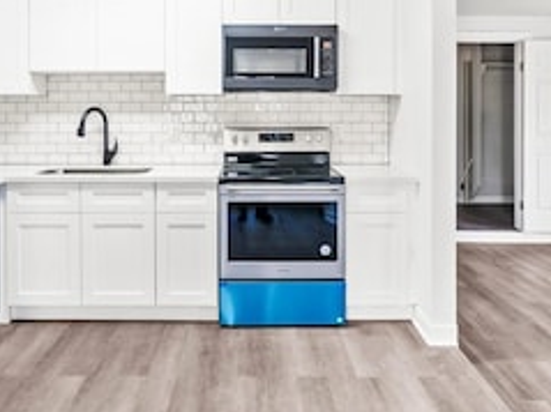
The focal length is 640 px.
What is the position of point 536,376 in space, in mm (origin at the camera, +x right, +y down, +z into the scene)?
(1323, 842, 3489)

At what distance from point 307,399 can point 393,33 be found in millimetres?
2320

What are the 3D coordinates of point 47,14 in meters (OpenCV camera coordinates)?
(-1.50, -1.27, 4.06)

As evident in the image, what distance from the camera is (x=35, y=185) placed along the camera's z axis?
3.96m

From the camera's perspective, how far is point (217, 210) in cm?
398

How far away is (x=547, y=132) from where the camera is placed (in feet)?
21.2

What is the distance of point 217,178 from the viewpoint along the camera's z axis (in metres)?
3.98

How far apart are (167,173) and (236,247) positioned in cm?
68

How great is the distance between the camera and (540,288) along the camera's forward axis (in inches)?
199

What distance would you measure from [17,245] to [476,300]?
124 inches

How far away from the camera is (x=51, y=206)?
3976 millimetres

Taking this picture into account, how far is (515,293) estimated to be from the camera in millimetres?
4942

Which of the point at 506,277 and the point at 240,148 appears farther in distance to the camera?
the point at 506,277

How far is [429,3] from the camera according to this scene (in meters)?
3.53

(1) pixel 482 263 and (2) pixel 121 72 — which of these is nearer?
(2) pixel 121 72

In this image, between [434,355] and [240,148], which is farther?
[240,148]

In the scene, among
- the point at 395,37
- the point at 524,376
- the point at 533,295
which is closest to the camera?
the point at 524,376

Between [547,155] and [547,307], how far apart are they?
2.38 m

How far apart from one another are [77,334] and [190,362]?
83cm

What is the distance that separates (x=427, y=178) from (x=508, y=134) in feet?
18.6

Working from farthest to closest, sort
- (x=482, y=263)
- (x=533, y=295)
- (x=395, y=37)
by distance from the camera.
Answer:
(x=482, y=263) > (x=533, y=295) > (x=395, y=37)

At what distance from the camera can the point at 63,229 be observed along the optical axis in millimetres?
4004

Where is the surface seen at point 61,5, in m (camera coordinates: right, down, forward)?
(-1.41, -1.33, 4.05)
